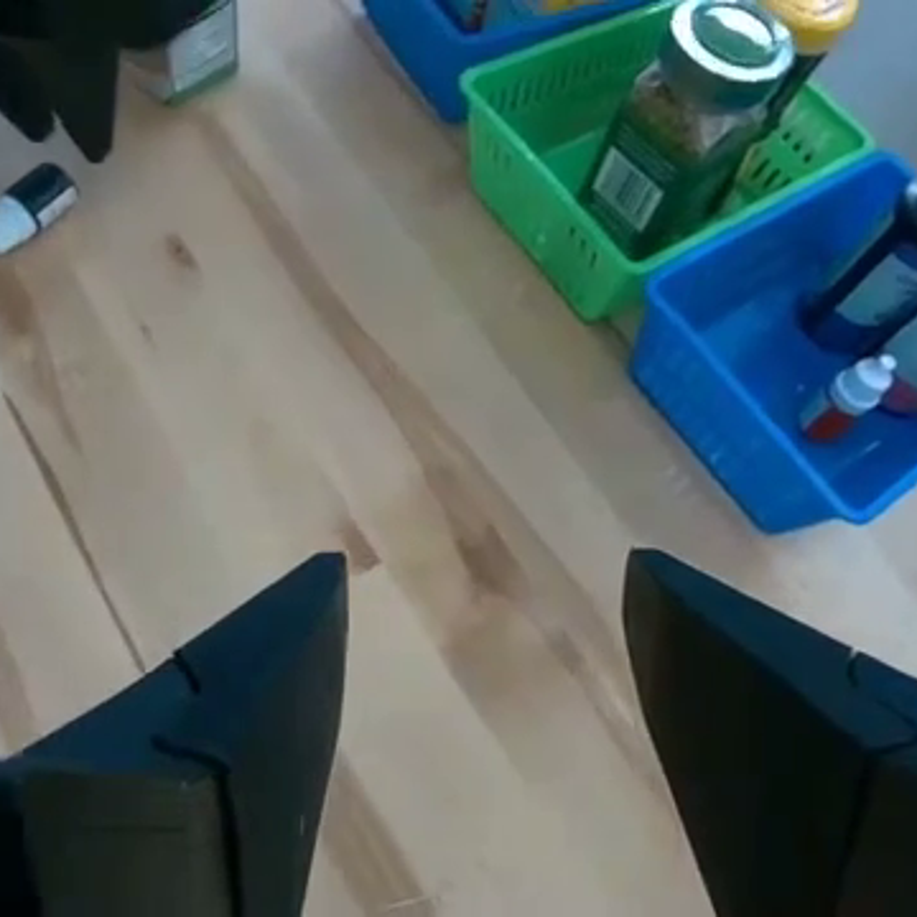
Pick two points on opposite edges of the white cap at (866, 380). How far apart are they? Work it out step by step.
Actual span ≈ 2.6 cm
Edges: (839, 408), (889, 358)
Apparent span = √((889 − 839)² + (408 − 358)²) = 71 px
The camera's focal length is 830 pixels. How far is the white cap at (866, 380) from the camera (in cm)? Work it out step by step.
Depth = focal length × actual span ÷ apparent span = 830 × 2.6 ÷ 71 = 30.4 cm
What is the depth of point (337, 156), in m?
0.377
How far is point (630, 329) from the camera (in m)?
0.355
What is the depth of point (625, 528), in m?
0.319
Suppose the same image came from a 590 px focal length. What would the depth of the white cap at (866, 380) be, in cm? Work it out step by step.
Depth = focal length × actual span ÷ apparent span = 590 × 2.6 ÷ 71 = 21.6 cm
